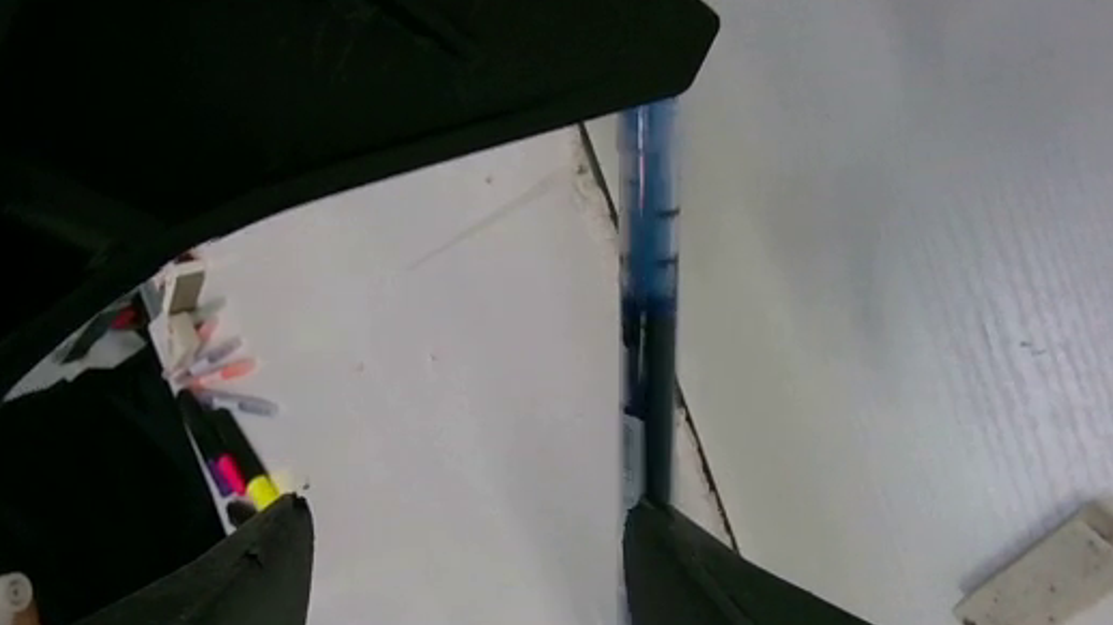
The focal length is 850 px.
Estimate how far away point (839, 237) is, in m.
0.264
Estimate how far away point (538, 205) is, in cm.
35.6
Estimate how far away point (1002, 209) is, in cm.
22.6
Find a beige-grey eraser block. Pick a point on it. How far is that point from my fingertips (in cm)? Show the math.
Where the fingertips would meet: at (468, 513), depth ≈ 14.9 cm
Beige-grey eraser block: at (1096, 553), depth ≈ 22.5 cm
Forward = object depth - fingertip depth = 22.5 - 14.9 = 7.6 cm
Right of the fingertips ≈ 16.8 cm
Down from the fingertips ≈ 2.2 cm
Distance = √(forward² + right² + down²) = √(7.6² + 16.8² + 2.2²) = 18.6 cm
